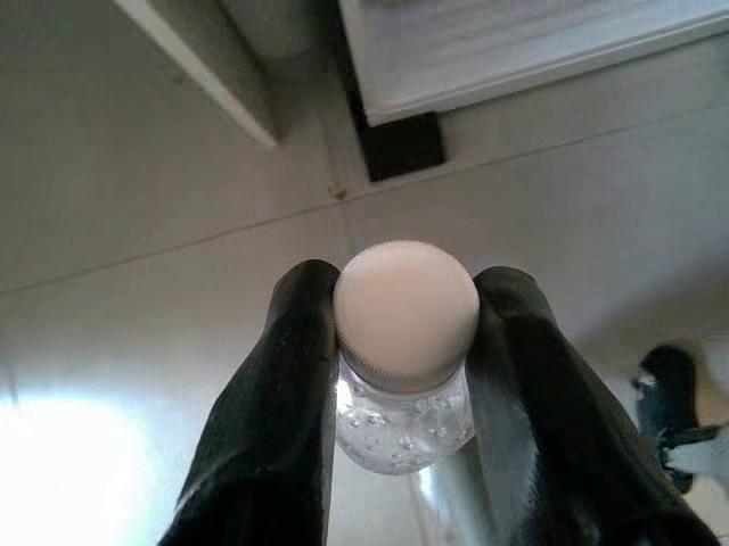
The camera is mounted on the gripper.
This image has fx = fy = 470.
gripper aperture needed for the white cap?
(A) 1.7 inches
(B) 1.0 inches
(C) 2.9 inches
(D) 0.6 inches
B
